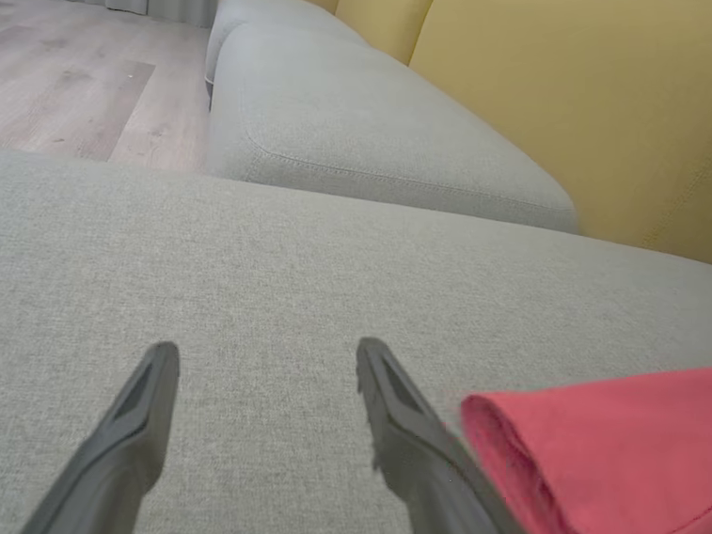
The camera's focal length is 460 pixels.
Depth to the spot at pixel (514, 240), please.
=> Depth: 17.9 inches.
Need depth of the yellow backrest seen at (605, 96) from the camera.
=> 34.0 inches.
How far do you reckon the yellow backrest seen at (605, 96) is from the spot at pixel (83, 358)?
=> Just about 36.0 inches.
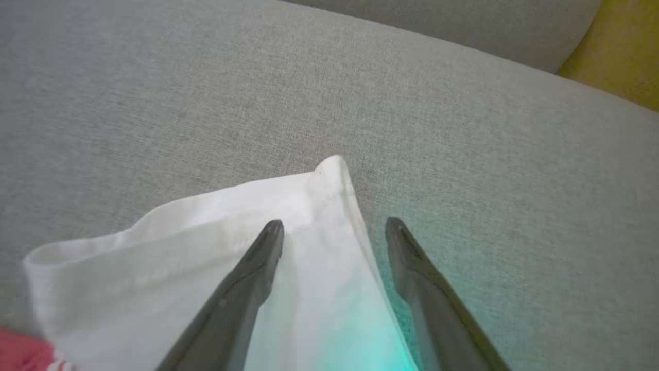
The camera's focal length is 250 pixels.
Depth to the spot at pixel (142, 87), please.
=> Depth: 5.3 inches.
Need depth of the spot at pixel (117, 38) from the camera.
=> 5.7 inches.
How far do you reckon the spot at pixel (61, 63) is from the spot at pixel (477, 130)?
=> Just about 9.5 inches.
